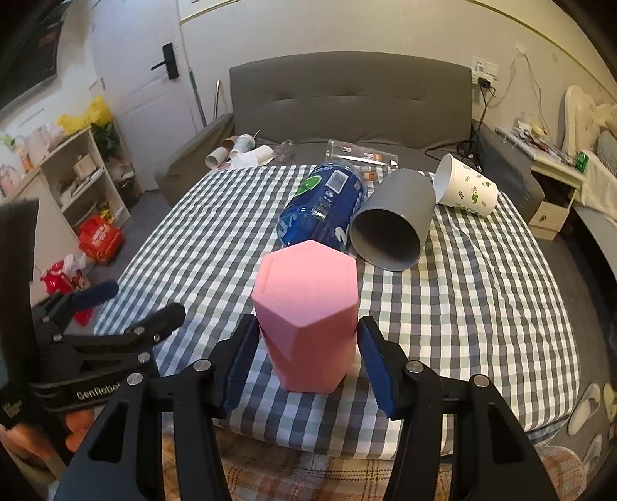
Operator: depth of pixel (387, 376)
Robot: 70 mm
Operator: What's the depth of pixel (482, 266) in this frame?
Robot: 206 mm
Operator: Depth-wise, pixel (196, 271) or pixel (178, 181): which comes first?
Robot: Pixel (196, 271)
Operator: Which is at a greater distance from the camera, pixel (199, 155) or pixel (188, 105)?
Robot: Pixel (188, 105)
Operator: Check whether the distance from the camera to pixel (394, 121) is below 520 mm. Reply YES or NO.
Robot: NO
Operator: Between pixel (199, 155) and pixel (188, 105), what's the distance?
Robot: 587 mm
